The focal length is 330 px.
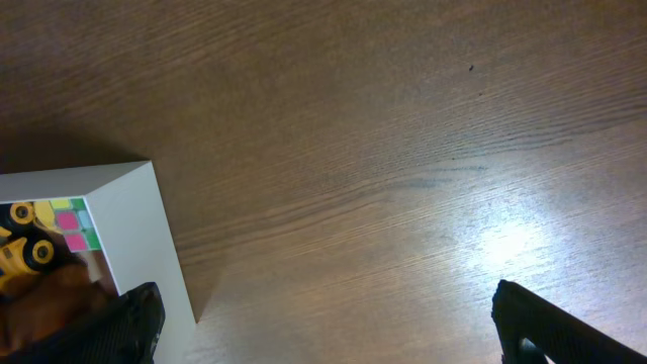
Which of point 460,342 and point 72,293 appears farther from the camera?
point 460,342

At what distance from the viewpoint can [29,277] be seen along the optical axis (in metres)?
0.297

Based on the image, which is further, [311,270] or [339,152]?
[311,270]

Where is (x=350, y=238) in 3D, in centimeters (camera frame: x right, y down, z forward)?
(3.0, 5.7, 32.6)

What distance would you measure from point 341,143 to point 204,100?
126 millimetres

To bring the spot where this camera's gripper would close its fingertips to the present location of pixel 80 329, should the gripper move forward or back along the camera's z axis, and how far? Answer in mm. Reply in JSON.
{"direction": "back", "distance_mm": 26}

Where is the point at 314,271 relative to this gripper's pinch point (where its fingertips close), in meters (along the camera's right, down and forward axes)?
(-0.006, 0.059, 0.244)

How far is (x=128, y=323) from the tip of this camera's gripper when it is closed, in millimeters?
50

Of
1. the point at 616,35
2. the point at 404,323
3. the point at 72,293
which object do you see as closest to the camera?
the point at 616,35

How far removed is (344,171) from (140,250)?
0.189 meters

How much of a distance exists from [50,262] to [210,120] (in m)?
0.211

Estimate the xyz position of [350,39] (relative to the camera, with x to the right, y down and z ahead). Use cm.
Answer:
(2.5, -11.6, 27.0)

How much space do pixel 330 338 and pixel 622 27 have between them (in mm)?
394

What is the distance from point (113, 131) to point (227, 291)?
0.192 meters

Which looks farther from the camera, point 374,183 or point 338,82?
point 374,183

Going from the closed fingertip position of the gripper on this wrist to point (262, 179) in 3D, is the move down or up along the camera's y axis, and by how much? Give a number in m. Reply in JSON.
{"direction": "up", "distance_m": 0.036}

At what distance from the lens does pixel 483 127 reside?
291 millimetres

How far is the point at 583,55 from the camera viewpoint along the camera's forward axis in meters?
0.271

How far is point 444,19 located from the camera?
26.5cm

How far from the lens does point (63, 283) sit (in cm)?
30.1

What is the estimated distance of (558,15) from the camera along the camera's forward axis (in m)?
0.262

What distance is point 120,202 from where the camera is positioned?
0.251m

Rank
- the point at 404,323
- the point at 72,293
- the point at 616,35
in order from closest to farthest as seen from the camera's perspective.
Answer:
the point at 616,35 → the point at 72,293 → the point at 404,323

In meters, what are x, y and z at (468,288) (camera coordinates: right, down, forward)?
(0.156, 0.113, 0.343)

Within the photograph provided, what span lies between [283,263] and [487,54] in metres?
0.268

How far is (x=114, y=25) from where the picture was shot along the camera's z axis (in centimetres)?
26.9

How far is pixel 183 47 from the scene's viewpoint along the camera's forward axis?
10.77 inches
